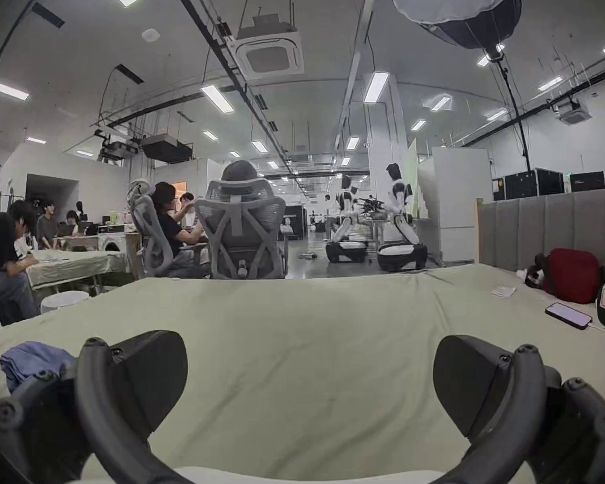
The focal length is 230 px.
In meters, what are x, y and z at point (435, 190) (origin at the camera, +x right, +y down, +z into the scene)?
(1.963, -0.738, 2.906)

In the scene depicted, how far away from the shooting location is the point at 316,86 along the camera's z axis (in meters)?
5.542

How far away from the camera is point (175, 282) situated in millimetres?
1078

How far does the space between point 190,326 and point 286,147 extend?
8.447 metres

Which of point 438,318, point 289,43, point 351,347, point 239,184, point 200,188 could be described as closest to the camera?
point 351,347

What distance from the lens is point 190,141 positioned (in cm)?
651.8

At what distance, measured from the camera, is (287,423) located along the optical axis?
257 mm

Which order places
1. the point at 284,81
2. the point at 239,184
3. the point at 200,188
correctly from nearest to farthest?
the point at 239,184
the point at 284,81
the point at 200,188

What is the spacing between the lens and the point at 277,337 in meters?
0.532

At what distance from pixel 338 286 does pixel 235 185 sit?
707 mm

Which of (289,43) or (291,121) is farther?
(291,121)

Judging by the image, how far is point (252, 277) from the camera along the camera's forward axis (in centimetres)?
134.9

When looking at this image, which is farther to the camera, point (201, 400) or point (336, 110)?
point (336, 110)

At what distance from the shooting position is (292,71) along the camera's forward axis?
2.947m

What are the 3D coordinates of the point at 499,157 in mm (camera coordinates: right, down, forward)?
(6334, -2634, 5038)

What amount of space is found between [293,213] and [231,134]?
353.5 centimetres

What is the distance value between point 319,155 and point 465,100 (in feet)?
19.132

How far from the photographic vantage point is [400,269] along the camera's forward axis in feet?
9.456

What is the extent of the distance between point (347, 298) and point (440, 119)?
7.779m

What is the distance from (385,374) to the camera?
35.0 cm

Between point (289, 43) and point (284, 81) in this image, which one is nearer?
point (289, 43)

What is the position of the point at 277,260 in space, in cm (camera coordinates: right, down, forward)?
(-15.8, 11.7, 140.2)

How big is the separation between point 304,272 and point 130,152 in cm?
680.9
